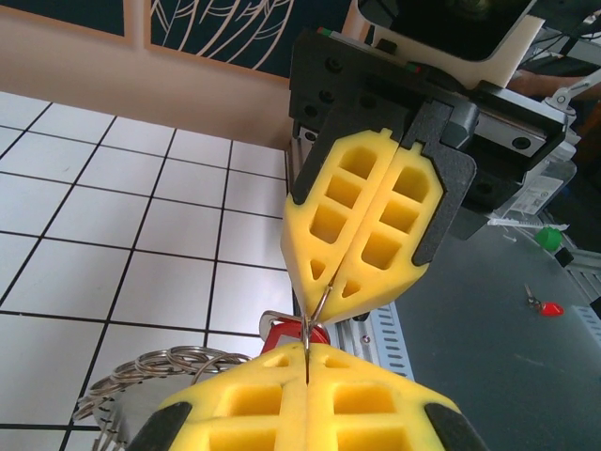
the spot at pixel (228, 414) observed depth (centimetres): 6.9
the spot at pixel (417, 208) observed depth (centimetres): 12.0
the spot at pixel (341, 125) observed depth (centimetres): 12.7
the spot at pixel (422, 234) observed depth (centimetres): 11.8
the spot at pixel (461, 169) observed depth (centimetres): 12.1
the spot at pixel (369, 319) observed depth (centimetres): 46.9
